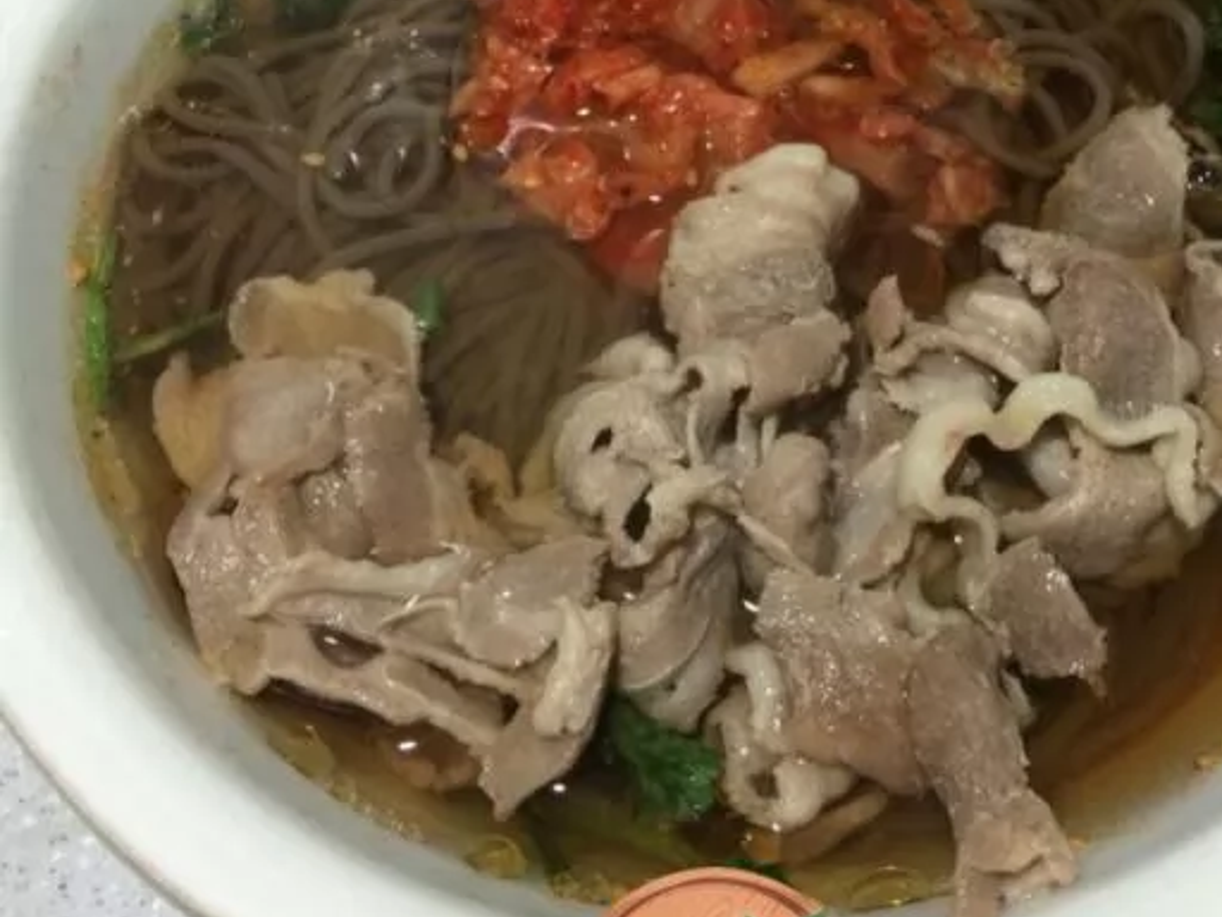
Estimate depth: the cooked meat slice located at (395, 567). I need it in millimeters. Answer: 312 millimeters
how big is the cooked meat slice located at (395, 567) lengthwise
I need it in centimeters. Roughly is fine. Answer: 7 centimeters
